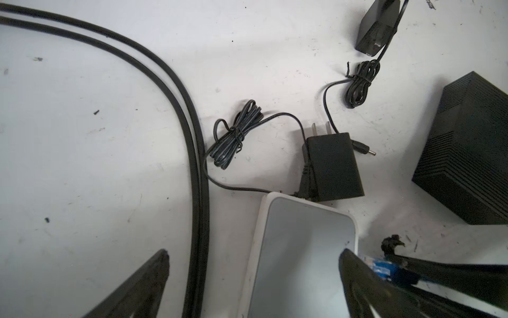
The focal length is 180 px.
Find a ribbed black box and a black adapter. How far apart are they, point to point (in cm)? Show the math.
Ribbed black box: at (461, 171), depth ≈ 15.4 cm
Black adapter: at (330, 181), depth ≈ 13.6 cm
Gap across the image ≈ 12.2 cm
Depth gap = 15.4 - 13.6 = 1.8 cm
Distance = √(gap across the image² + depth gap²) = √(12.2² + 1.8²) = 12.3 cm
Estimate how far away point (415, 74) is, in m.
0.22
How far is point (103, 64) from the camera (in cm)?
16.5
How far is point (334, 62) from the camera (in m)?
0.21
